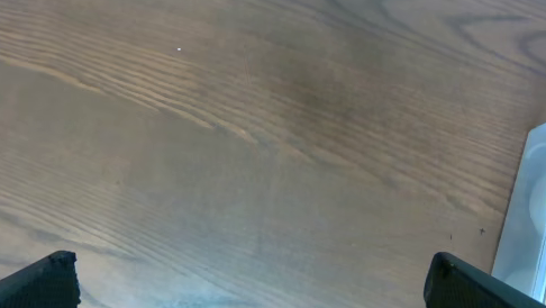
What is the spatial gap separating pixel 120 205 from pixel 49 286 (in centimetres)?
39.2

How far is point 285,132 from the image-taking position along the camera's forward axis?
476 millimetres

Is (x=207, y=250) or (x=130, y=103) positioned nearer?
(x=207, y=250)

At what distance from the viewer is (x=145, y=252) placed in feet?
1.430

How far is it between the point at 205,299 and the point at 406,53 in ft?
1.350

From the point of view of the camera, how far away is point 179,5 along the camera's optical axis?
51.0cm

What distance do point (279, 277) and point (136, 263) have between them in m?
0.172

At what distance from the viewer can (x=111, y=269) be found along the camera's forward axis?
430 mm

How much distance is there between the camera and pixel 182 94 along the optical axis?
0.481m

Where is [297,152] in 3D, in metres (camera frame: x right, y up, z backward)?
(0.030, 0.002, -0.471)

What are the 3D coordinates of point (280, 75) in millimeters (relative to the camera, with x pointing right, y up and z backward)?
(9, 106, -492)

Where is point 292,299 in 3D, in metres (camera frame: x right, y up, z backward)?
(0.022, -0.170, -0.433)

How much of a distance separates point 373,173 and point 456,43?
8.71 inches

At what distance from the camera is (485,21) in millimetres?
521

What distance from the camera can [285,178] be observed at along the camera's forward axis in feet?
1.520

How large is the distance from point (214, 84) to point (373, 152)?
226 mm

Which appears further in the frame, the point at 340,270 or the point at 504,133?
the point at 504,133

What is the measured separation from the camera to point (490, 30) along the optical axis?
519 millimetres

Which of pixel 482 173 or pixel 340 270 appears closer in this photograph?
pixel 340 270

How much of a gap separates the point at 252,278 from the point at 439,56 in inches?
15.04

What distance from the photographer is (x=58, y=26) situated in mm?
496
